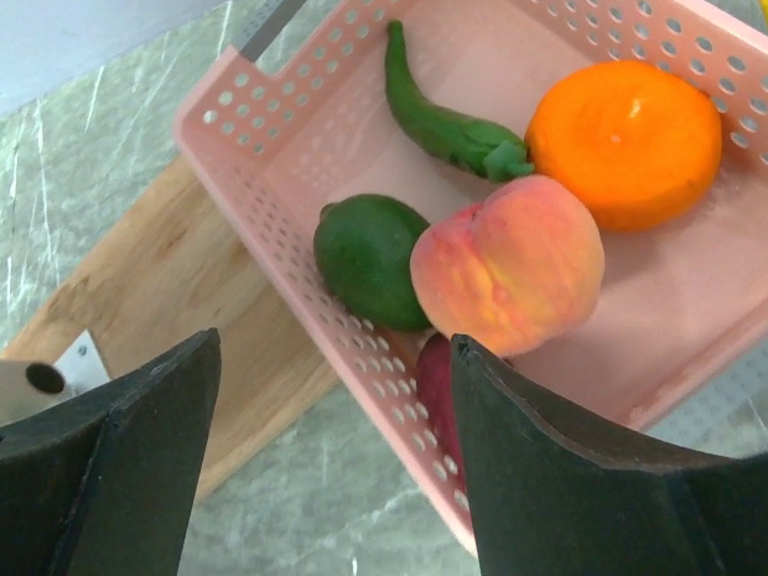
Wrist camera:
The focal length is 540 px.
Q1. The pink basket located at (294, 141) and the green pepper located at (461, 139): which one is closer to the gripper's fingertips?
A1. The green pepper.

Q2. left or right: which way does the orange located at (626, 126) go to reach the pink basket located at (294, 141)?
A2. Left.

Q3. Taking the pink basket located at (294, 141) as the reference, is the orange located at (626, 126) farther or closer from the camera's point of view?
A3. Closer.

